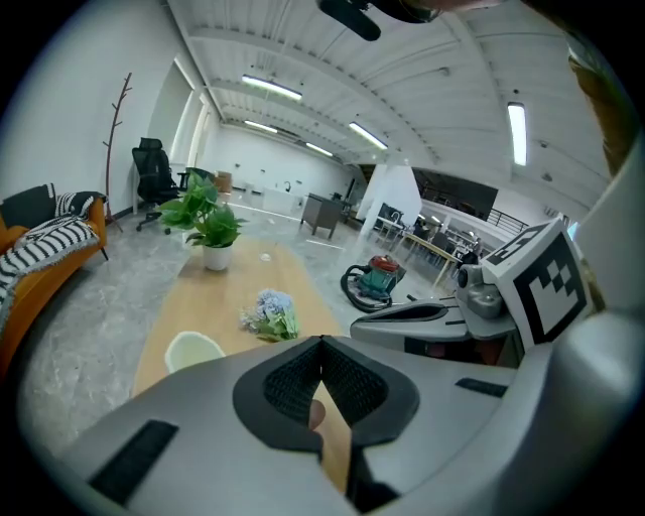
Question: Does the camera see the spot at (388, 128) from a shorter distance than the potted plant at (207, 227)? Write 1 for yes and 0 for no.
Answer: 0

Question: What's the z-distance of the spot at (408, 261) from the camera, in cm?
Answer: 384.8 centimeters

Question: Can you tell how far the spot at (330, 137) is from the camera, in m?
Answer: 4.435 meters

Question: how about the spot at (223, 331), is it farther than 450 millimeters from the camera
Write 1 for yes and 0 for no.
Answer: 0

